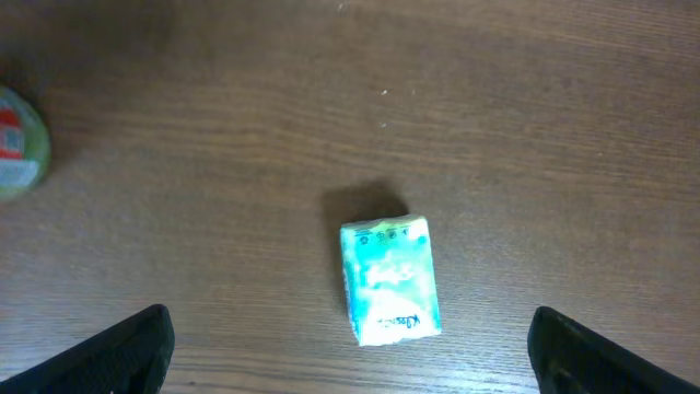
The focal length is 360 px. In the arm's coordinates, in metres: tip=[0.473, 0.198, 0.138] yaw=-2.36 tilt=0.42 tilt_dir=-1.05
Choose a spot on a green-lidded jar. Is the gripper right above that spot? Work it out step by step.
Green-lidded jar: pixel (25, 143)
Where the gripper would land: (323, 243)
Offset right in the picture ≈ -0.161 m
Offset up in the picture ≈ 0.061 m
Picture right, in the arm's axes = (cos(yaw), sin(yaw)) = (cos(-2.36), sin(-2.36)) = (-0.710, -0.704)
Picture up, in the arm's axes = (-sin(yaw), cos(yaw)) = (0.704, -0.710)
Move = offset right · picture right + offset up · picture up = -0.161 · (-0.710, -0.704) + 0.061 · (0.704, -0.710) = (0.157, 0.070) m
New position = tip + move = (0.473, 0.198) + (0.157, 0.070) = (0.630, 0.268) m
Length of the move = √(0.157² + 0.070²) = 0.172 m
Lined up (within 0.02 m)? 0.172 ≥ 0.02, so no
